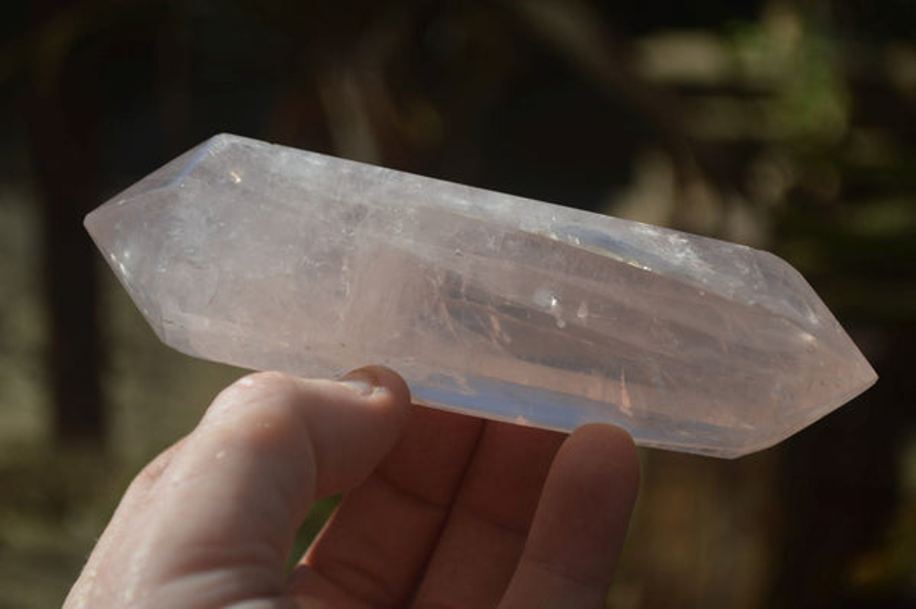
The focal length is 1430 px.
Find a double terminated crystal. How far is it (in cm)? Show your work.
Pixel: (477, 301)
Edge pixels: (86, 222), (874, 380)
Span in pixels = √((874 − 86)² + (380 − 222)²) = 804 px
Real span ≈ 14.2 cm
Depth = focal length × real span ÷ span in pixels = 1430 × 14.2 ÷ 804 = 25.3 cm
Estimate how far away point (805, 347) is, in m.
0.250
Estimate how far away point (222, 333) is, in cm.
25.6
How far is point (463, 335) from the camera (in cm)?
25.3
